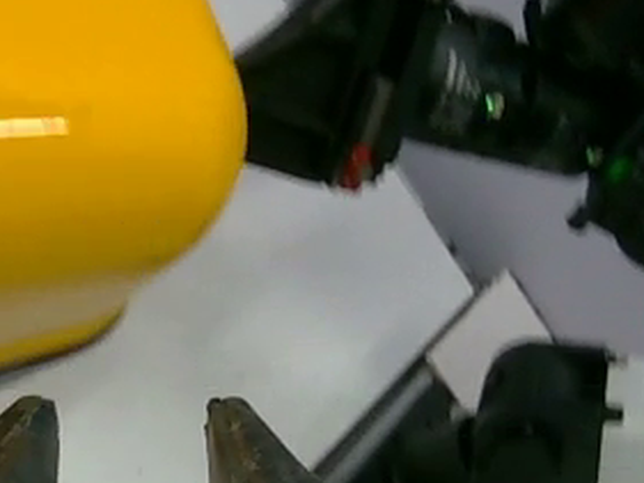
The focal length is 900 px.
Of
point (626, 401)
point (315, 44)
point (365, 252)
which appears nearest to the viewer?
point (315, 44)

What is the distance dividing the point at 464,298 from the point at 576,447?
28.4cm

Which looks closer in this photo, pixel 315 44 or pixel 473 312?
pixel 315 44

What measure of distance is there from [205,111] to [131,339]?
27.0 centimetres

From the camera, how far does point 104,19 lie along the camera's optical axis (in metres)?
0.229

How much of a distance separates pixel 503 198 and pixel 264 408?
37.4 cm

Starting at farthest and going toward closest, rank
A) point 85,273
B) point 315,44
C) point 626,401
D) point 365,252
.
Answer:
point 365,252 → point 626,401 → point 315,44 → point 85,273

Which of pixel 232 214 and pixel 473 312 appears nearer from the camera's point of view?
pixel 232 214

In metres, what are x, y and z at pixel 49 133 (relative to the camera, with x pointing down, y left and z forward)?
(-0.025, 0.062, 0.199)

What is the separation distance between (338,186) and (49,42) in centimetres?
20.9

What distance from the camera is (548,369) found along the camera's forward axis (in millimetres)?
529

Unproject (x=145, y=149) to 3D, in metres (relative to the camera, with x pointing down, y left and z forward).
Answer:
(-0.023, 0.044, 0.223)

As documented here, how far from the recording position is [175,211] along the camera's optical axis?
9.41 inches

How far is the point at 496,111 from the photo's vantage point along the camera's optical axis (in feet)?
1.306

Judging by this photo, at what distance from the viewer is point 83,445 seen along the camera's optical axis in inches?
17.03

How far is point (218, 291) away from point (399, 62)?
0.226 metres

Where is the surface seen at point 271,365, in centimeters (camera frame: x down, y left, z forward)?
(7.8, 3.3, 56.7)

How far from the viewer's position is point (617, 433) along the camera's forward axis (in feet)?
1.635

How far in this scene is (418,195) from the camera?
0.863m

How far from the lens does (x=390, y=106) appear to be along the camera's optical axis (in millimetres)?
384

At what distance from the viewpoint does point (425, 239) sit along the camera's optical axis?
783 millimetres

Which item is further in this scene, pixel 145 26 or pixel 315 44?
pixel 315 44

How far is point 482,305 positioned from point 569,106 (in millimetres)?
403
